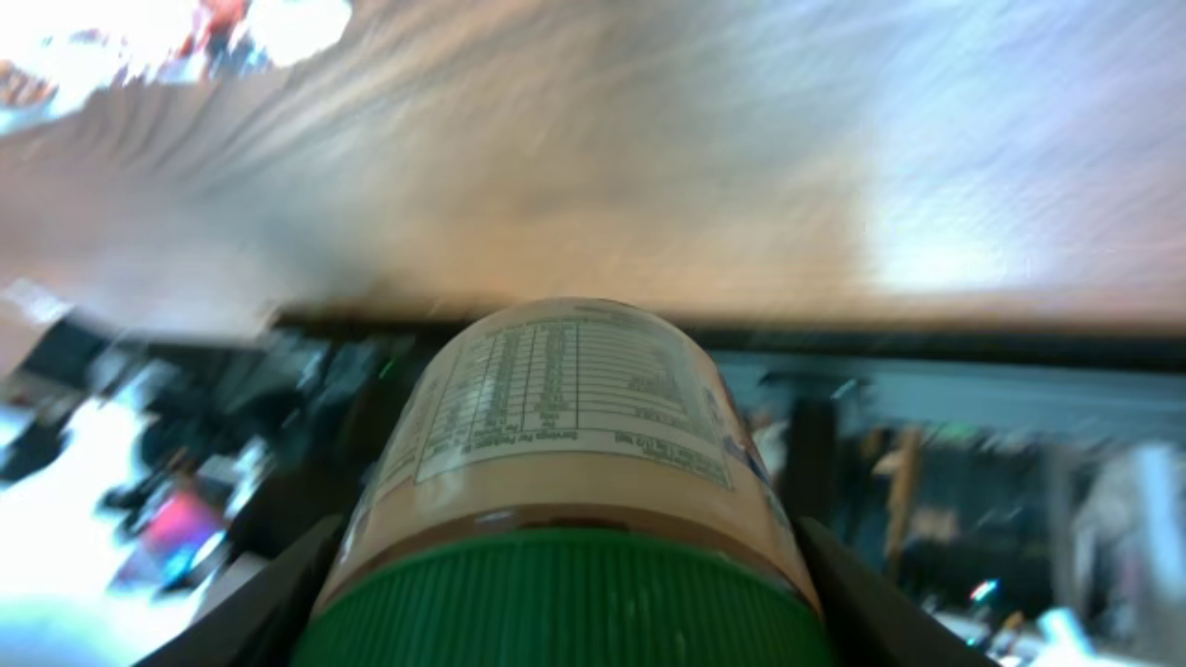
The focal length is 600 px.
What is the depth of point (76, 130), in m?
0.294
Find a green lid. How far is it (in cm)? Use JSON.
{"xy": [549, 595], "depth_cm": 5.7}
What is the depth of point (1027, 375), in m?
0.227
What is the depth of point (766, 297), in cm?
25.5
